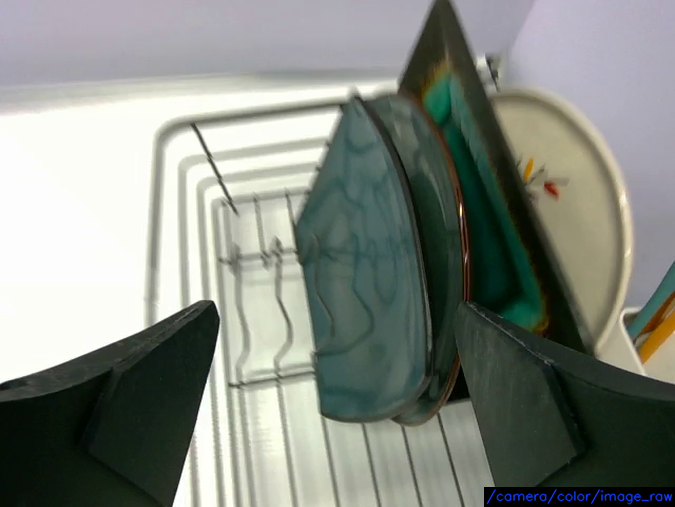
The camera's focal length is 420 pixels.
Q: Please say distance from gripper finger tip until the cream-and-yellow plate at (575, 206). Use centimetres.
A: 16.2 cm
